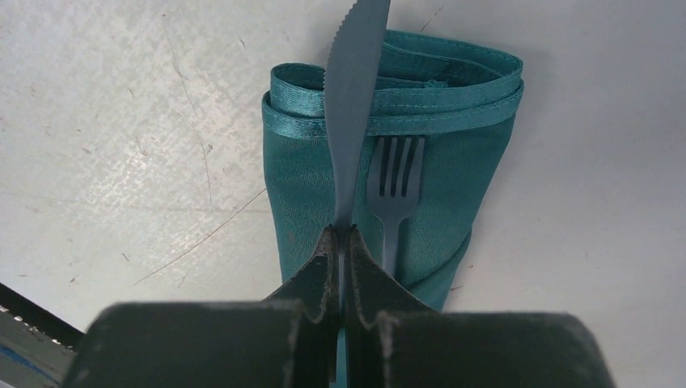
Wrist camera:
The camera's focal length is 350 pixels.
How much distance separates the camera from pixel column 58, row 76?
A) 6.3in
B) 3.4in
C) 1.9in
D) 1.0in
A
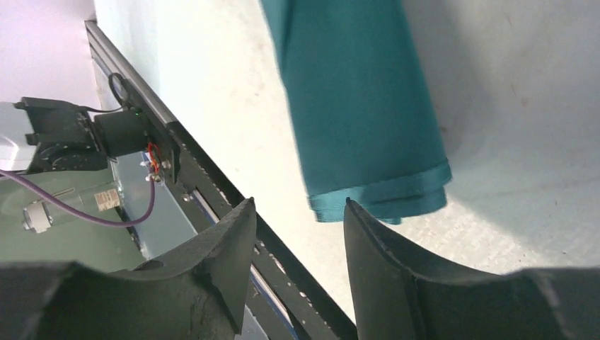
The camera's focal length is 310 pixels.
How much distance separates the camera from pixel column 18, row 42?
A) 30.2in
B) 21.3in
B
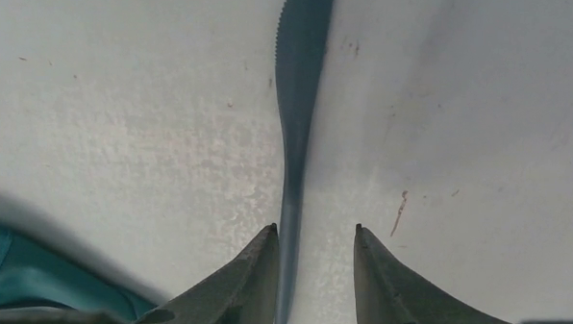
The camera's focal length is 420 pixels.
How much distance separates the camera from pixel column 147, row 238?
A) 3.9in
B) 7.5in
B
